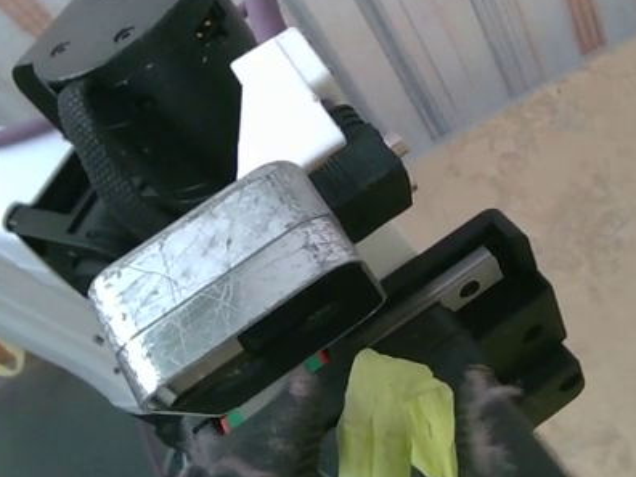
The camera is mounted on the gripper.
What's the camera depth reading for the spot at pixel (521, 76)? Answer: about 0.775 metres
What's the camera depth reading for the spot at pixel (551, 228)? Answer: about 0.589 metres
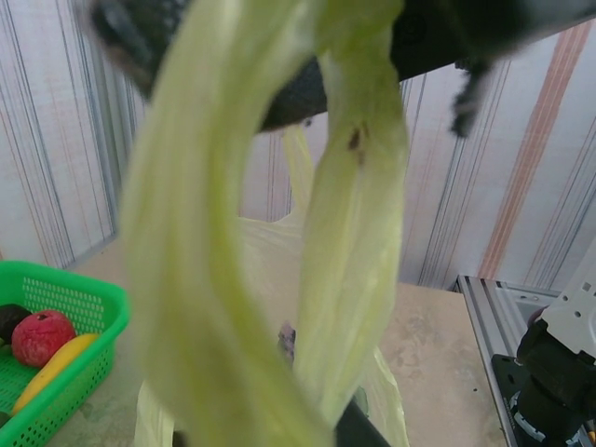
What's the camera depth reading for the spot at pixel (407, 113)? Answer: about 0.620 metres
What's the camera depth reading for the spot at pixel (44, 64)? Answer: about 0.585 metres
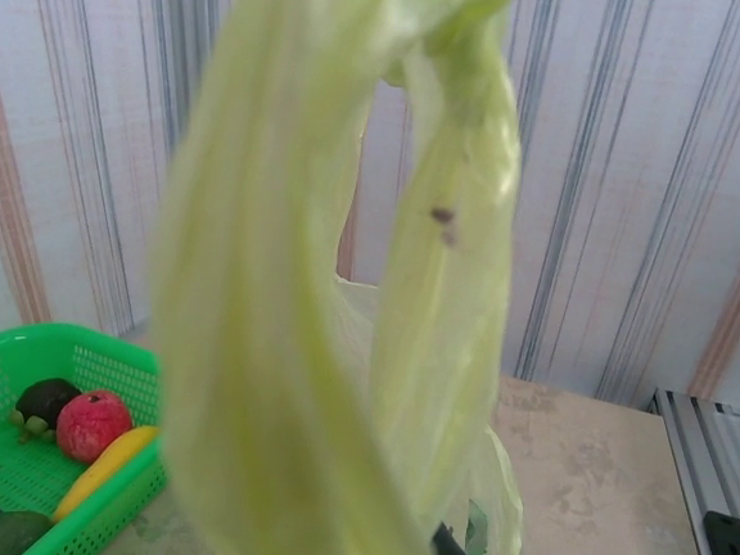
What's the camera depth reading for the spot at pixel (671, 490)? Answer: about 0.534 metres
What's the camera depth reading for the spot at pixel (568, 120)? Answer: about 0.606 metres
